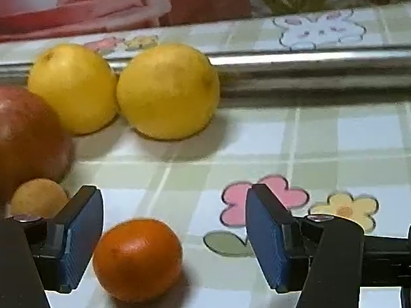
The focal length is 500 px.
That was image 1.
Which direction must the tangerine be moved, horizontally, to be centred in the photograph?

right

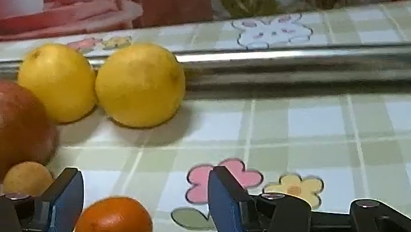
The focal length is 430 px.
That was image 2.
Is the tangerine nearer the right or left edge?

left

